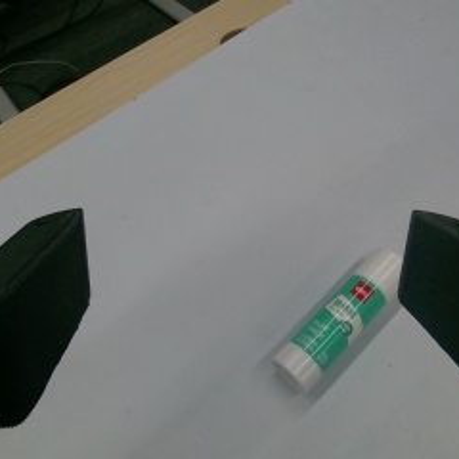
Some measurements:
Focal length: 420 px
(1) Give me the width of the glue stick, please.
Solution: 2.4 centimetres
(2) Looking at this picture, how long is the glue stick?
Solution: 9.7 centimetres
